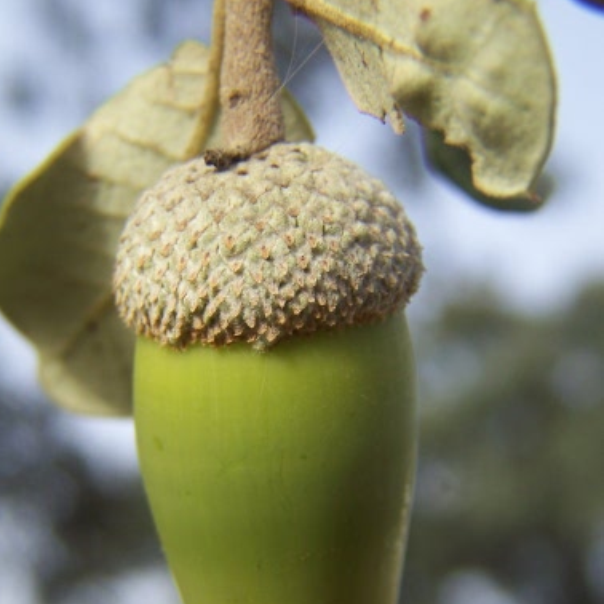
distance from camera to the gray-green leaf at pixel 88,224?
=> about 9.9 cm
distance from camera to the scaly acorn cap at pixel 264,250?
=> about 7.9 cm
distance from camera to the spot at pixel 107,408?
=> about 10.7 cm
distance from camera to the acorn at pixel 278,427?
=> about 8.0 cm
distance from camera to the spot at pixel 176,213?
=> about 8.2 cm
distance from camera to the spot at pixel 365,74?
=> about 7.6 cm
